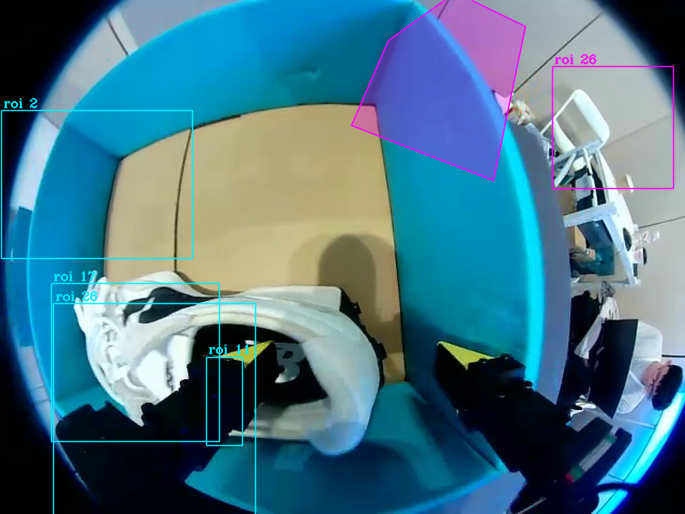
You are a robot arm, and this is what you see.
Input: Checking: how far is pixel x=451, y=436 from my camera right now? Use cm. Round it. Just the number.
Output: 9
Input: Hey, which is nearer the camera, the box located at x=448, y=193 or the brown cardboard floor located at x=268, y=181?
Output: box
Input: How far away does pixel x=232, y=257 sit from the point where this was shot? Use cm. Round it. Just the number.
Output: 17
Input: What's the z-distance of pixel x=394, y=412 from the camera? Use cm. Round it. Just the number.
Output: 14
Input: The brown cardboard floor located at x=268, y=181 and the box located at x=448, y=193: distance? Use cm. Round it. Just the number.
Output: 15
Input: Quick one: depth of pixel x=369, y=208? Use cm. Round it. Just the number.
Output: 19
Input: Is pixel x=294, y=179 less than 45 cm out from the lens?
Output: yep
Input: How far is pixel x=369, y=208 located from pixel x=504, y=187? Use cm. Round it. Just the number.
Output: 14
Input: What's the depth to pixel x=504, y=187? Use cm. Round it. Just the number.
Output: 7
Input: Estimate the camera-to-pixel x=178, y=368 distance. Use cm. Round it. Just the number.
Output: 7
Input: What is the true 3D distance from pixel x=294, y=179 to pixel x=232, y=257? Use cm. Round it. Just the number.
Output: 9
